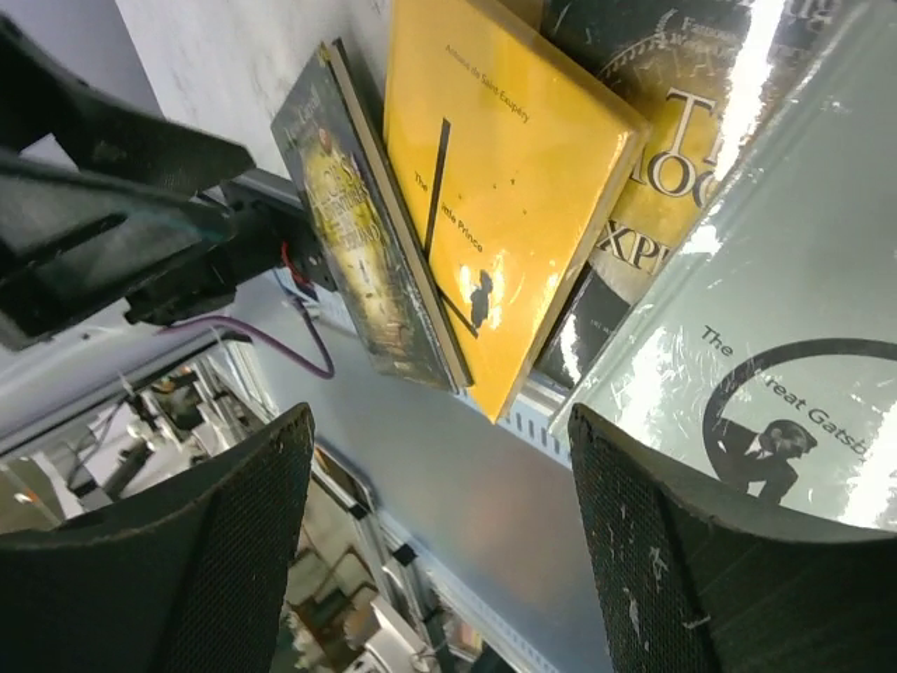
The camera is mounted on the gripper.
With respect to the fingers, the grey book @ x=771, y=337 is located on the right.
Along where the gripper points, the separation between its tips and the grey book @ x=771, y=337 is 3.2cm.
